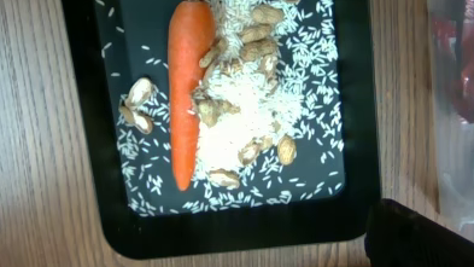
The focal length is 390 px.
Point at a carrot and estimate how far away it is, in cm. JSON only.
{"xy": [193, 24], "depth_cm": 25.4}
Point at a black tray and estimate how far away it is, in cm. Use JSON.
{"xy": [308, 221], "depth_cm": 29.1}
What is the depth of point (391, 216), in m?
0.087
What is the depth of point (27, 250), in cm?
31.8
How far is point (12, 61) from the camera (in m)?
0.293
